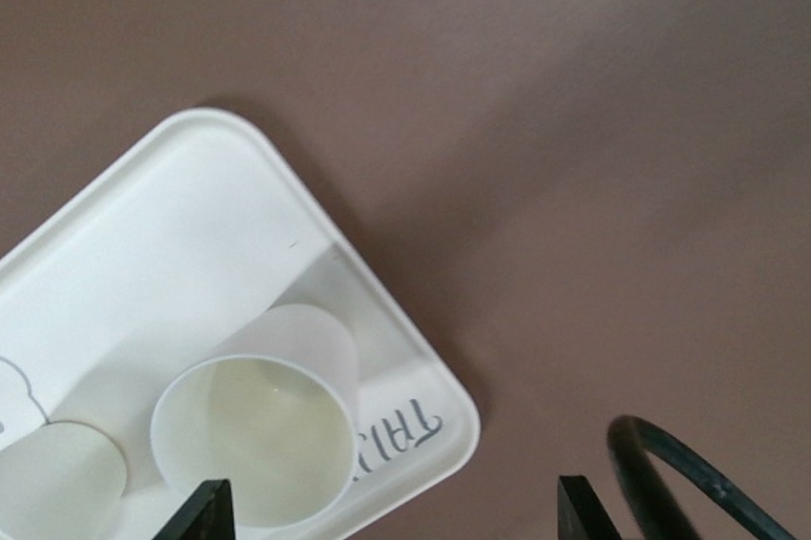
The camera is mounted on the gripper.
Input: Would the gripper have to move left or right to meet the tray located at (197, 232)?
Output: left
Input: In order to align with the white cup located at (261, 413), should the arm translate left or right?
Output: left
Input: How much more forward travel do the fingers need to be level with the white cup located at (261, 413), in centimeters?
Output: approximately 12.3cm
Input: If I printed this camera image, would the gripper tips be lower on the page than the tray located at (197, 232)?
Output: yes
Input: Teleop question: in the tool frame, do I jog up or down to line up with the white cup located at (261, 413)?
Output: down
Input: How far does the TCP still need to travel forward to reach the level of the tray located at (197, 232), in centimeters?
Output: approximately 10.8cm
